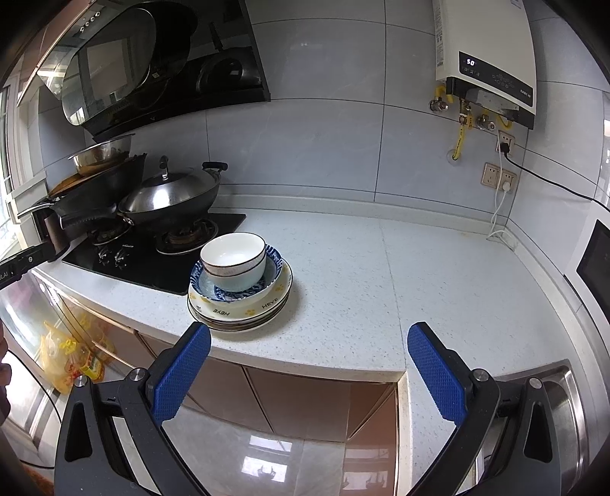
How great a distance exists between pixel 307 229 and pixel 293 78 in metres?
0.51

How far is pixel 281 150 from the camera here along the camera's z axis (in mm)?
732

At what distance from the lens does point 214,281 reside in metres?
0.38

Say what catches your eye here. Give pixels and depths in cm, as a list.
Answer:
- white bowl [233, 256]: 40.3 cm
- tabletop [381, 275]: 54.2 cm
- blue-patterned bowl [275, 267]: 43.6 cm
- shiny cream plates [244, 311]: 36.5 cm

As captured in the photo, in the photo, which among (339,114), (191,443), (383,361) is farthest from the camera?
(191,443)

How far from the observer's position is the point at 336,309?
453mm

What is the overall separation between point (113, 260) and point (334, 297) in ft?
2.26

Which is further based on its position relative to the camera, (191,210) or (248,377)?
(191,210)

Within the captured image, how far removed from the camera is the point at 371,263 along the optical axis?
1.914 ft

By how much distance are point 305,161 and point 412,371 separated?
2.248 ft

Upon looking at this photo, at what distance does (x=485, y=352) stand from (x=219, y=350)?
20.41 inches

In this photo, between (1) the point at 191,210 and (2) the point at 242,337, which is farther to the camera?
(1) the point at 191,210

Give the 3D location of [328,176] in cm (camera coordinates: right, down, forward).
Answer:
(7.5, -27.8, 76.4)

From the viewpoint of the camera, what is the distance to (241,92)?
56.5 centimetres

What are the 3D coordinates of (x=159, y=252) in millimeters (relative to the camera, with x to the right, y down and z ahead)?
(-432, -17, 592)

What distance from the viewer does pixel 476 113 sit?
51.1 cm

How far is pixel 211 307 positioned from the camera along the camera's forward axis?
37.1cm

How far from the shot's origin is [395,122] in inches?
24.32
